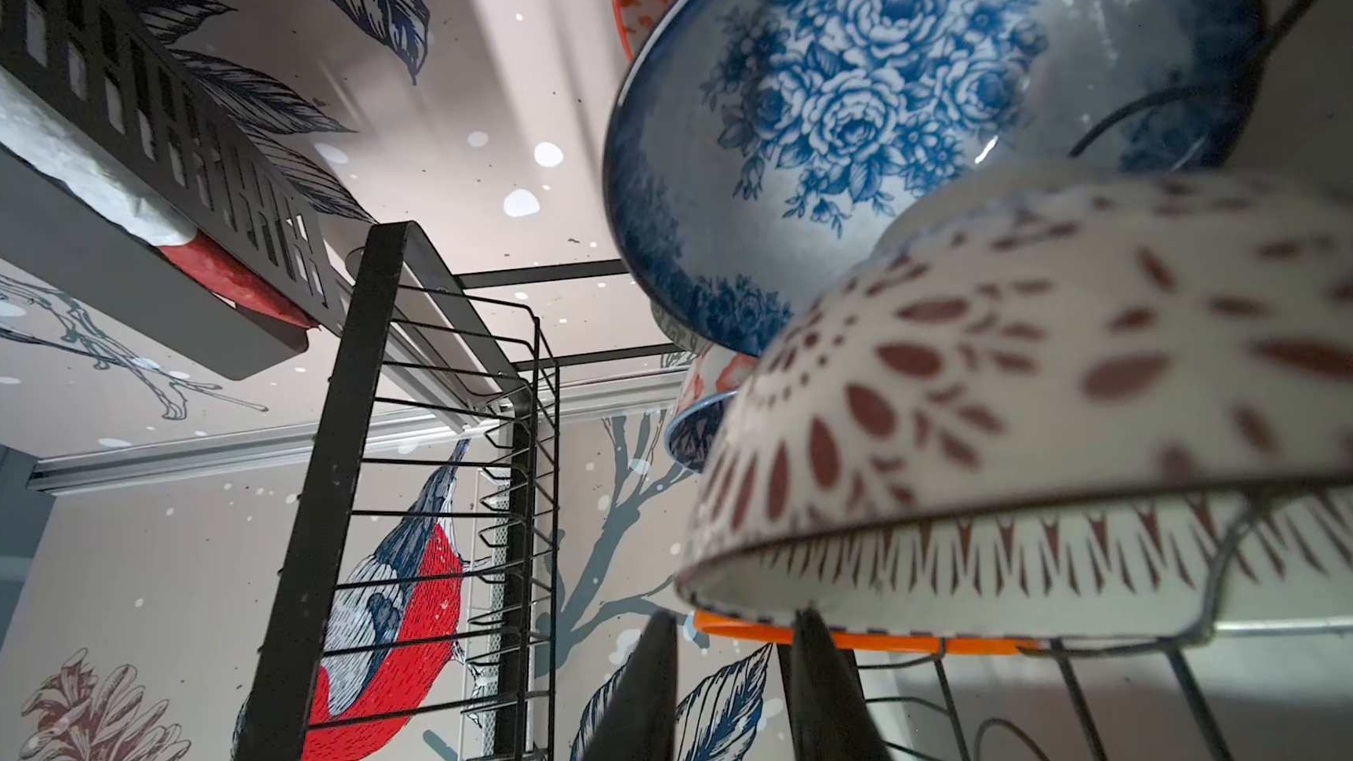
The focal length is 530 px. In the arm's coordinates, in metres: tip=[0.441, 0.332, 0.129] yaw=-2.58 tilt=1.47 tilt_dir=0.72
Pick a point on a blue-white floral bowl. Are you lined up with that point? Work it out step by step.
Blue-white floral bowl: at (916, 25)
Where the gripper would land if it went straight down: (1271, 572)
Error right in the picture: about -0.084 m
Error up in the picture: about 0.079 m
Picture right, in the arm's axes = (cos(yaw), sin(yaw)) = (cos(-2.58), sin(-2.58)) = (-0.846, -0.533)
Picture up, in the arm's axes = (-sin(yaw), cos(yaw)) = (0.533, -0.846)
Move = error right * picture right + error up * picture up = -0.084 * (-0.846, -0.533) + 0.079 * (0.533, -0.846) = (0.113, -0.022) m
Target = tip + move = (0.441, 0.332) + (0.113, -0.022) = (0.554, 0.310) m
Distance to move = sqrt(0.113^2 + (-0.022)^2) = 0.115 m
Lined up (within 0.02 m)? 0.115 >= 0.02, so no
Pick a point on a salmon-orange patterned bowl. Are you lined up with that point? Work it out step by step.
Salmon-orange patterned bowl: at (722, 369)
Where the gripper would land if it went straight down: (1271, 572)
Error right in the picture: about -0.095 m
Error up in the picture: about -0.021 m (measured in the arm's xy plane; from this camera angle, the point appears above the landing spot)
Picture right, in the arm's axes = (cos(yaw), sin(yaw)) = (cos(-2.58), sin(-2.58)) = (-0.846, -0.533)
Picture up, in the arm's axes = (-sin(yaw), cos(yaw)) = (0.533, -0.846)
Move = error right * picture right + error up * picture up = -0.095 * (-0.846, -0.533) + (-0.021) * (0.533, -0.846) = (0.069, 0.068) m
Target = tip + move = (0.441, 0.332) + (0.069, 0.068) = (0.510, 0.400) m
Distance to move = sqrt(0.069^2 + 0.068^2) = 0.097 m
Lined up (within 0.02 m)? 0.097 >= 0.02, so no
